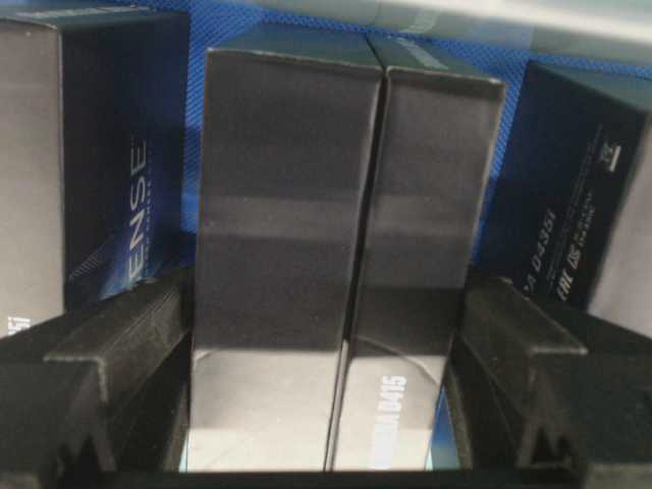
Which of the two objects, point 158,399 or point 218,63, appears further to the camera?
point 158,399

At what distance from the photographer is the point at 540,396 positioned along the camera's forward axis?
0.291ft

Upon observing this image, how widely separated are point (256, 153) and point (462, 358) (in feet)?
0.19

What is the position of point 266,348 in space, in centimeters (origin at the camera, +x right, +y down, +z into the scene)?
(-1.0, 1.8, 12.5)

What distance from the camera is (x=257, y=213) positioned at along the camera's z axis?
0.373 feet

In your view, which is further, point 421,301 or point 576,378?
point 421,301

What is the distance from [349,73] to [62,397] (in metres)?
0.06

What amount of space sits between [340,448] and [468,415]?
0.094 ft

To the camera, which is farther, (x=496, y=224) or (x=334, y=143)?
(x=496, y=224)

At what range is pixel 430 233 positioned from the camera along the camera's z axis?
0.383 ft

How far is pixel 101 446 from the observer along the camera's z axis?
0.09 metres

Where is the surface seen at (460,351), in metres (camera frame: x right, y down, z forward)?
(0.028, 0.020, 0.132)

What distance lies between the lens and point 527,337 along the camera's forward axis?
99 millimetres

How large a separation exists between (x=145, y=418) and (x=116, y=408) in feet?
0.08

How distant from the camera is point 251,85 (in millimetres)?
105

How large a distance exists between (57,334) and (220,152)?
3.8cm

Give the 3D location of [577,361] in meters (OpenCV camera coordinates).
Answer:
(0.035, 0.015, 0.090)

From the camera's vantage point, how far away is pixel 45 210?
0.13 meters

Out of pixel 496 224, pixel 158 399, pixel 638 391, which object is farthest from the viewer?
pixel 496 224

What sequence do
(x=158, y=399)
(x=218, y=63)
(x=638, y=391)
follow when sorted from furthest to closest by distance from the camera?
(x=158, y=399) > (x=218, y=63) > (x=638, y=391)

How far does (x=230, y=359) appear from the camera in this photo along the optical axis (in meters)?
0.12

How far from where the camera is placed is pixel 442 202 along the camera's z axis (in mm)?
114

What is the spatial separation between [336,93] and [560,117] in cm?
7.3
